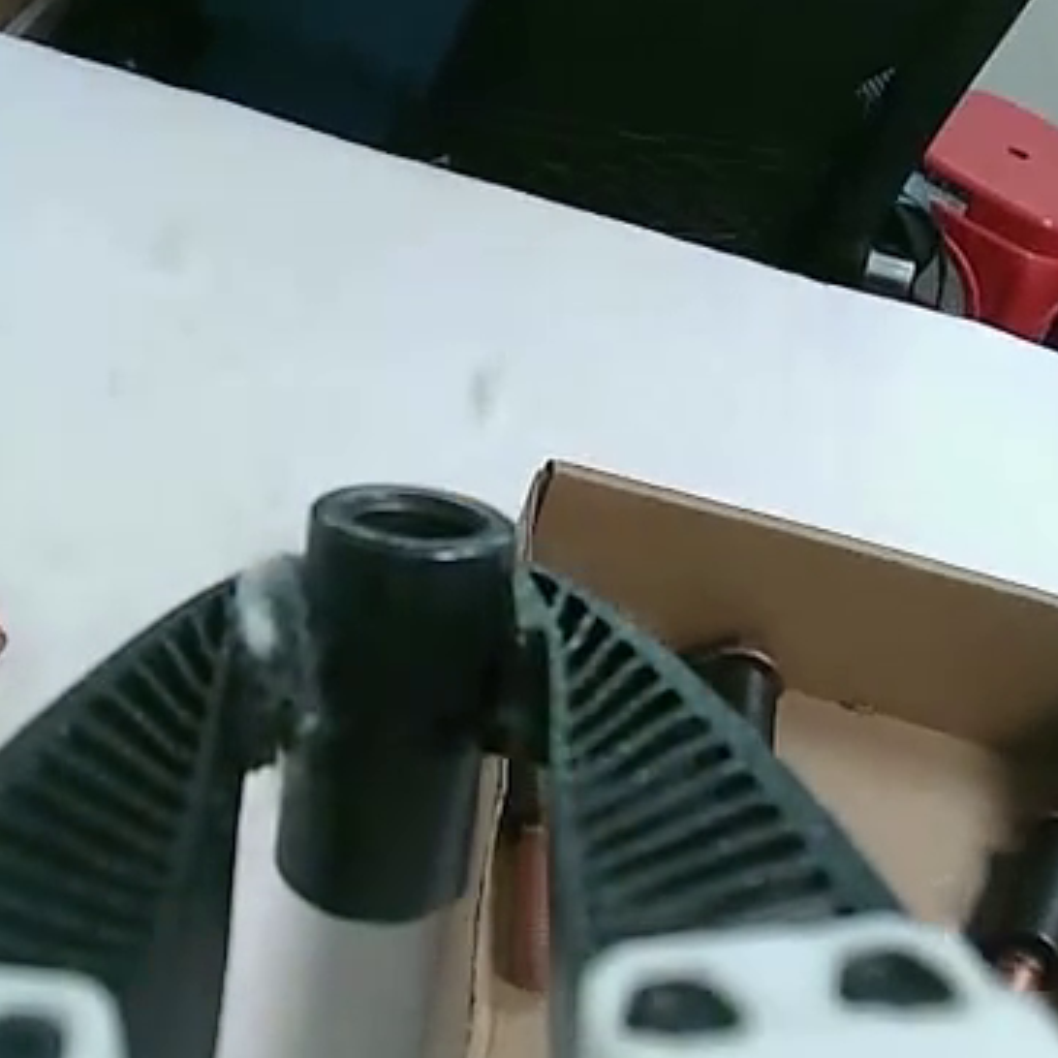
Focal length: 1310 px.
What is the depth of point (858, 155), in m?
0.789
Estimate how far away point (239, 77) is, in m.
0.617
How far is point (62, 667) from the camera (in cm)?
30.9
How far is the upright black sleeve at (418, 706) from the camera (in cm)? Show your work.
Actual span ≈ 2.0 cm
Opposite edges: (302, 695), (502, 714)
Span in pixels = √((502 − 302)² + (714 − 695)²) = 201 px
Depth = focal length × actual span / span in pixels = 1310 × 2.0 / 201 = 13.0 cm
